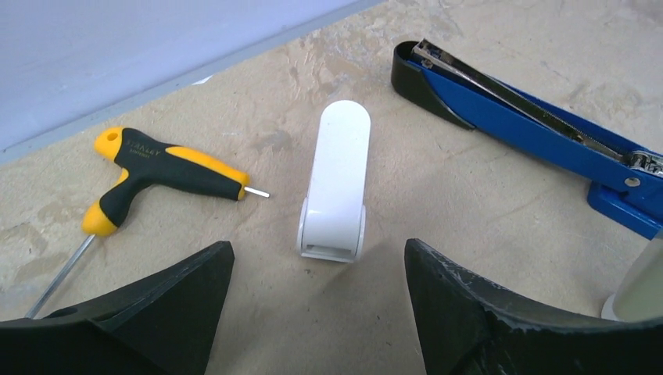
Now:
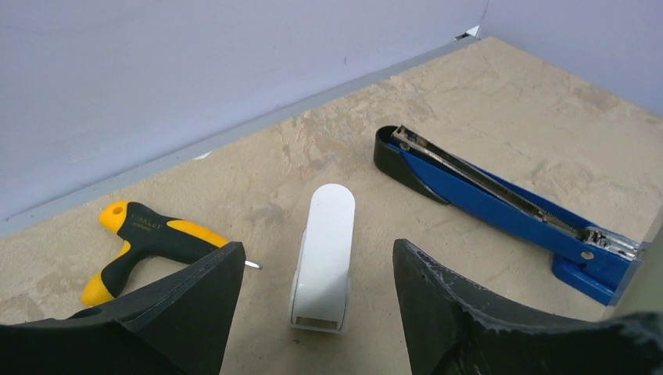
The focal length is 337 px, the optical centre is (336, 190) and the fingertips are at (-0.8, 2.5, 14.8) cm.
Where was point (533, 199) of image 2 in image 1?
[573, 121]
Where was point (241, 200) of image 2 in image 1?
[246, 127]
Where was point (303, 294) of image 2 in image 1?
[314, 224]
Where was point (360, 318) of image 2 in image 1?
[375, 247]
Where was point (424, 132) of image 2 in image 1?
[448, 50]
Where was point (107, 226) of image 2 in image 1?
[103, 153]
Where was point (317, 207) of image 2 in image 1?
[327, 127]
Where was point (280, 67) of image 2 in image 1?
out of view
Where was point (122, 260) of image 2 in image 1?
[120, 189]
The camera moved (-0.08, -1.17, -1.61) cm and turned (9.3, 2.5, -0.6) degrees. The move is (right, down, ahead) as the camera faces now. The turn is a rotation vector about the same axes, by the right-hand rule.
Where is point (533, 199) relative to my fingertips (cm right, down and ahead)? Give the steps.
Match in image 1: (573, 121)
Lens distortion: small
Corrected for the turn = (573, 121) rotated by (-9.3, -2.5, 0.6) degrees = (548, 180)
Shift in y = 180 − 199 = -19 px
Pixels from centre = 180 − 190 = -10 px
Depth = (focal length × move down − pixels from centre × move ahead) ÷ shift = (337 × (-1.17) − (-10) × (-1.61)) ÷ (-19) = (-394.29 − 16.1) ÷ (-19) = -410.39 ÷ (-19) = 21.6 cm
Right of the camera ≈ 12.8 cm
Down from the camera ≈ 0.6 cm
Offset = (right, down, depth) − fingertips = (12.8, 0.6, 21.6) − (-0.8, 2.5, 14.8) = (13.6, -1.9, 6.8) cm
Between the fingers? no
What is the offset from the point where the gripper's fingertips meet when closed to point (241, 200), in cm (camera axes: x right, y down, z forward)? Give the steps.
Match in image 1: (246, 127)
Lens distortion: small
Corrected for the turn = (246, 127) rotated by (-9.3, -2.5, 0.6) degrees = (232, 181)
Shift in y = 181 − 200 = -19 px
Pixels from centre = 181 − 190 = -9 px
Depth = (focal length × move down − pixels from centre × move ahead) ÷ shift = (337 × (-1.17) − (-9) × (-1.61)) ÷ (-19) = (-394.29 − 14.49) ÷ (-19) = -408.78 ÷ (-19) = 21.5 cm
Right of the camera = (x − centre x) × depth ÷ focal length = (241 − 336) × 21.5 ÷ 337 = -6.1 cm
Down from the camera = (y − centre y) × depth ÷ focal length = (200 − 190) × 21.5 ÷ 337 = 0.6 cm
Offset = (right, down, depth) − fingertips = (-6.1, 0.6, 21.5) − (-0.8, 2.5, 14.8) = (-5.3, -1.9, 6.7) cm
Between the fingers? no
